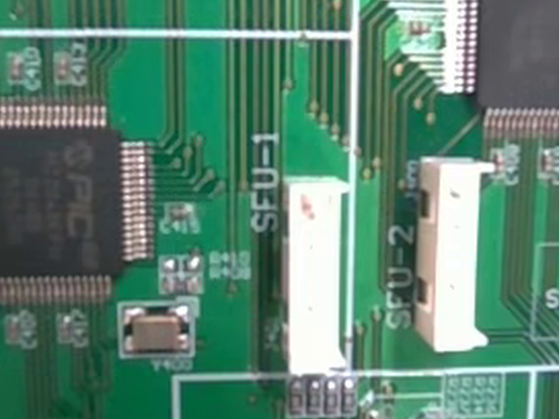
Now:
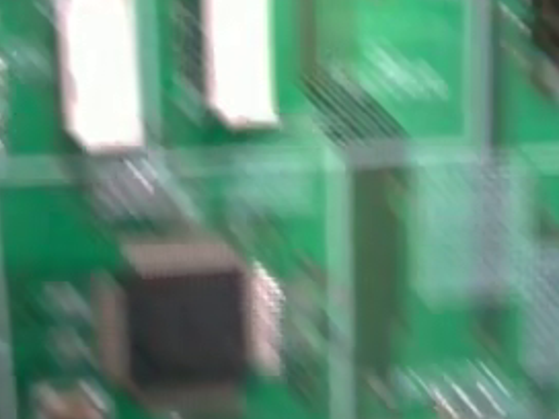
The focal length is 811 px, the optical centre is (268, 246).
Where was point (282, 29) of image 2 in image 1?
[490, 244]
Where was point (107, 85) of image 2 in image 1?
[315, 302]
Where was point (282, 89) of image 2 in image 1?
[488, 304]
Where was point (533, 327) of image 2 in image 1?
out of view
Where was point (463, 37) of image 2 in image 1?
out of view
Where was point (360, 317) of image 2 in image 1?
out of view
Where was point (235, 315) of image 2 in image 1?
out of view
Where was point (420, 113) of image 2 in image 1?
out of view
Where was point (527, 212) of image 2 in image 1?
out of view
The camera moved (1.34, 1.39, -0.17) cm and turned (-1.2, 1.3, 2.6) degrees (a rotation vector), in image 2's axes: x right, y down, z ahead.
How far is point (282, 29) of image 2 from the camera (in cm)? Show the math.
In image 1: (490, 244)
Lens distortion: small
Corrected for the turn = (490, 244) rotated by (1.2, -1.3, -2.6) degrees = (470, 217)
Parallax in x = 470 - 282 = 188 px
Pixels from centre = 470 - 268 = 202 px
Depth = (focal length × move right - pixels from centre × move ahead) / parallax = (811 × 1.34 - 202 × (-0.17)) / 188 = (1086.74 - (-34.34)) / 188 = 1121.08 / 188 = 6.0 cm
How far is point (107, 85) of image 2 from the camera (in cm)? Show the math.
In image 1: (315, 302)
Lens distortion: small
Corrected for the turn = (315, 302) rotated by (1.2, -1.3, -2.6) degrees = (299, 283)
Parallax in y = 283 - 85 = 198 px
Pixels from centre = 283 - 246 = 37 px
Depth = (focal length × move down - pixels from centre × move ahead) / parallax = (811 × 1.39 - 37 × (-0.17)) / 198 = (1127.29 - (-6.29)) / 198 = 1133.58 / 198 = 5.7 cm
